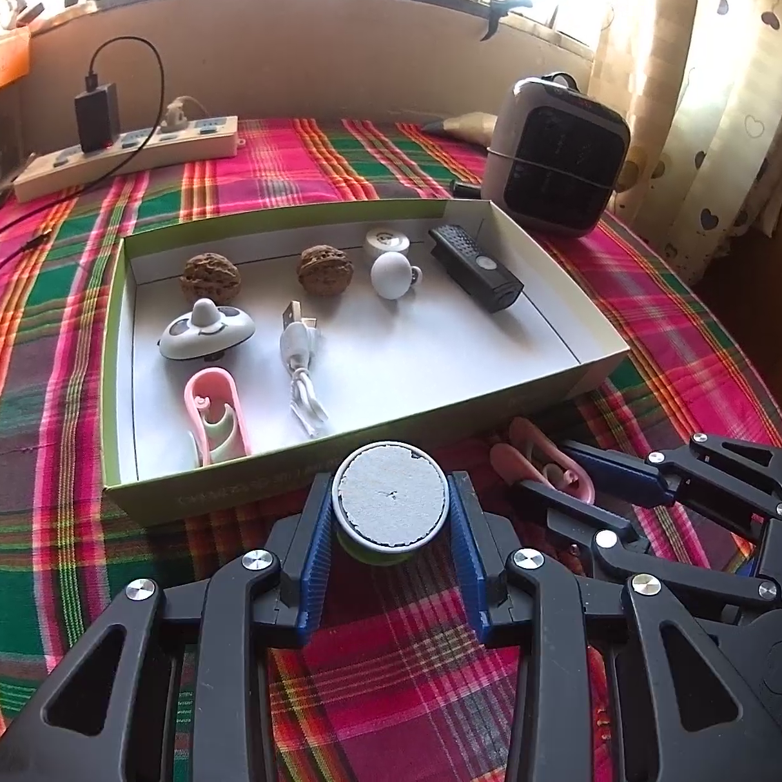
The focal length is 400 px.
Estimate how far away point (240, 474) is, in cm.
11.6
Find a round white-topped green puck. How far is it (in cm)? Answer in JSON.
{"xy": [391, 499], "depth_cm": 11.0}
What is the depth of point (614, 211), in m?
0.445
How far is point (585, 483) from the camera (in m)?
0.150
